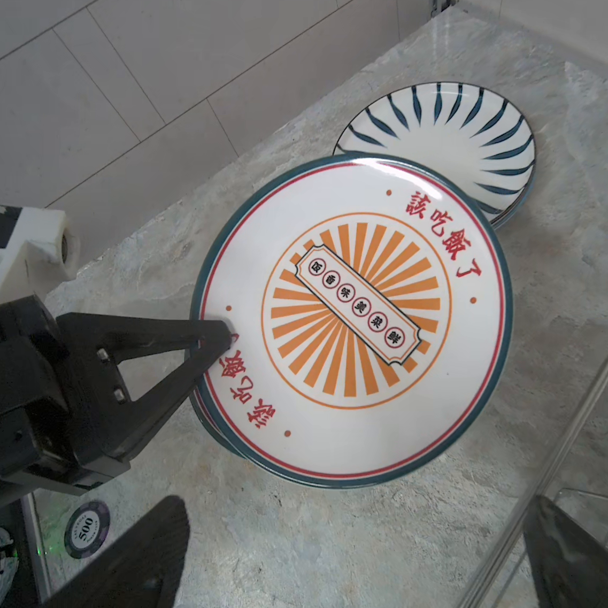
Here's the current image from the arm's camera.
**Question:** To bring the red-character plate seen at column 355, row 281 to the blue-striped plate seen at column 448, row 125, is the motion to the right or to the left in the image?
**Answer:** Right

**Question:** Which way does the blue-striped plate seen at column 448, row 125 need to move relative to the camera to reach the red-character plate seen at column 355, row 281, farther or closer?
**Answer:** Closer

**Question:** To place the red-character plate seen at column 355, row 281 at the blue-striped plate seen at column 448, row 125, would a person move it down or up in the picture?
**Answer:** Up

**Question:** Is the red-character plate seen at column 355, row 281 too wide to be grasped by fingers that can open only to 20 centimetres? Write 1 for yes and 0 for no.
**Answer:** 0

